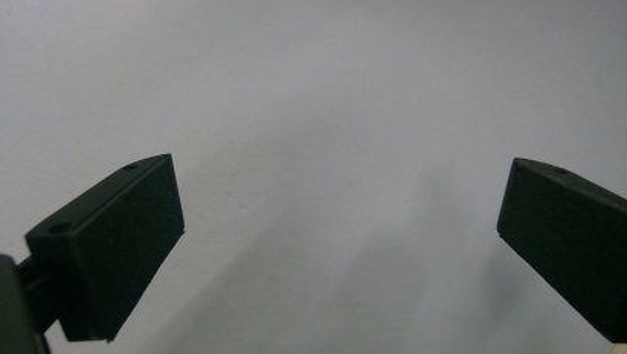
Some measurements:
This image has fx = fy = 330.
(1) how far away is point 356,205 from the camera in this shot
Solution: Roughly 13.3 centimetres from the viewpoint.
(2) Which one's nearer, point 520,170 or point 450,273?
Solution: Point 520,170 is nearer the lens.
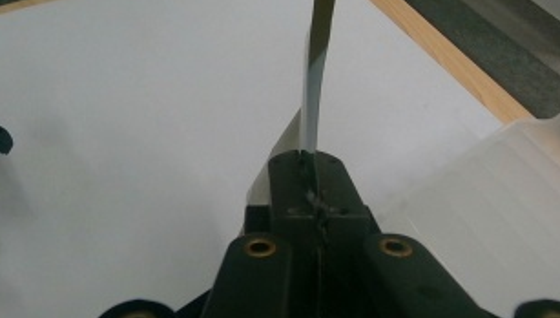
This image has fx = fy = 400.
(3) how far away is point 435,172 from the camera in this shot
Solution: Roughly 34.9 centimetres from the viewpoint.
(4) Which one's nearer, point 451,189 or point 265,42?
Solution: Point 451,189 is nearer the lens.
